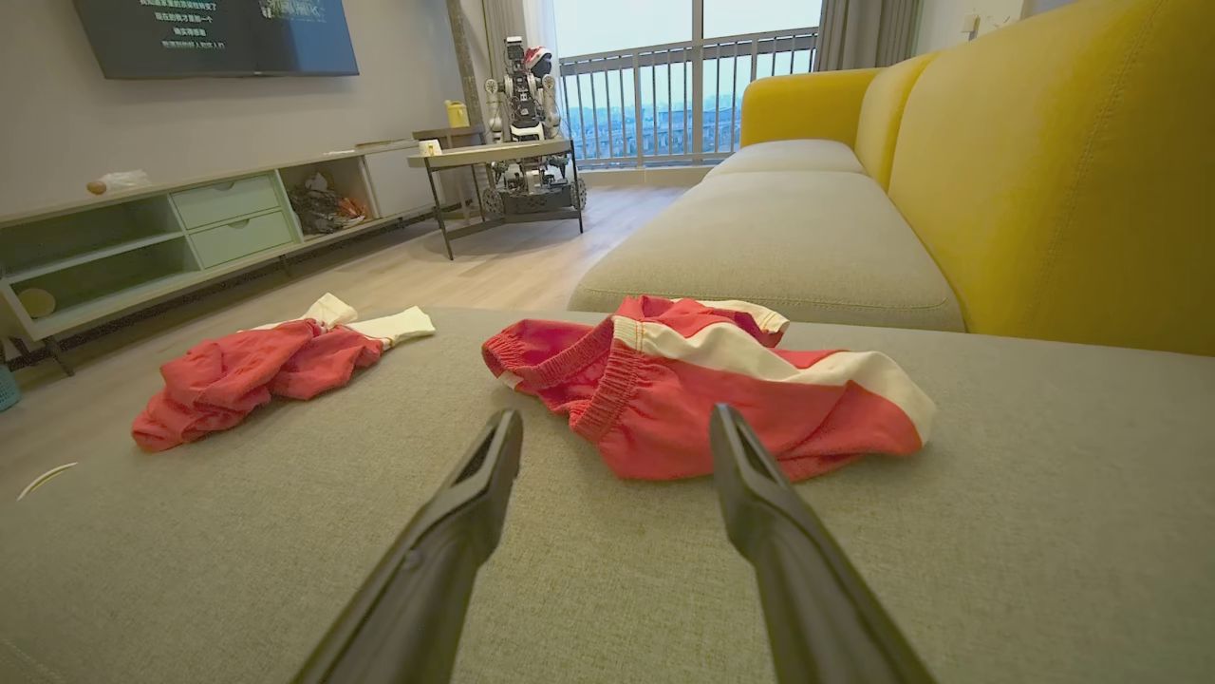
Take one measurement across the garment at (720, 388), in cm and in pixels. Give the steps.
Actual size ≈ 26.7 cm
Edges: (511, 387), (919, 389)
Apparent size = √((919 − 511)² + (389 − 387)²) = 408 px
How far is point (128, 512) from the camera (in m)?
0.309
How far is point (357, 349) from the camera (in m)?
0.425
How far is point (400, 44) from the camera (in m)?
2.846
